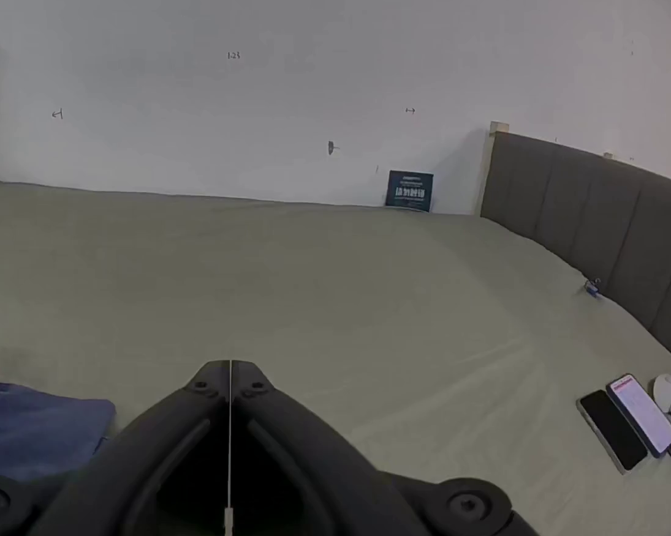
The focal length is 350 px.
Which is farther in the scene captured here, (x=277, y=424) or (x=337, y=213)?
(x=337, y=213)

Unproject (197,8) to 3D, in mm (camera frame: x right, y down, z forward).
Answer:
(-389, -811, 814)

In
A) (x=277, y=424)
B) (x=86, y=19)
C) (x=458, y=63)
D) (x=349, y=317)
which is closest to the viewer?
(x=277, y=424)

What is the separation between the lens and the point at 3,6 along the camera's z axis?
0.576m

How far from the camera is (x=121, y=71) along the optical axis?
2.765 ft

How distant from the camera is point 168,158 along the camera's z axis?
1.013 metres

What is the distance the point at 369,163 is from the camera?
3.850 ft

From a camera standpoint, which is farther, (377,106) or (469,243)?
(377,106)

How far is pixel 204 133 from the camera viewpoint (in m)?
1.005

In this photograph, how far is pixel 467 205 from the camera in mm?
1329

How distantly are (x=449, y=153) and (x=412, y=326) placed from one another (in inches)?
34.82

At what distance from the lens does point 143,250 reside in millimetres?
628

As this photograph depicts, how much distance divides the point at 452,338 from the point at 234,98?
36.48 inches

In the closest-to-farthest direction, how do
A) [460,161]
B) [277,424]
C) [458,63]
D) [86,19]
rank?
1. [277,424]
2. [86,19]
3. [458,63]
4. [460,161]

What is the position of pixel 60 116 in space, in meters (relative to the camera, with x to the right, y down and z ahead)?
(-0.929, -0.513, 0.849)

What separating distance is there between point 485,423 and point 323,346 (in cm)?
24.1

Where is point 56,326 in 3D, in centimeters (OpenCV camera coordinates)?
(-37.3, 9.9, 37.0)

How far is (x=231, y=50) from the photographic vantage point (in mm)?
906

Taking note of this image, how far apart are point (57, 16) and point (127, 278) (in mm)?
1046

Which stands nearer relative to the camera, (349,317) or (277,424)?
(277,424)

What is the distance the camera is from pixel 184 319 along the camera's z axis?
0.469 metres

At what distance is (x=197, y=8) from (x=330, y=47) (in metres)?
0.454

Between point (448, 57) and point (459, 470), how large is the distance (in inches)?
47.86
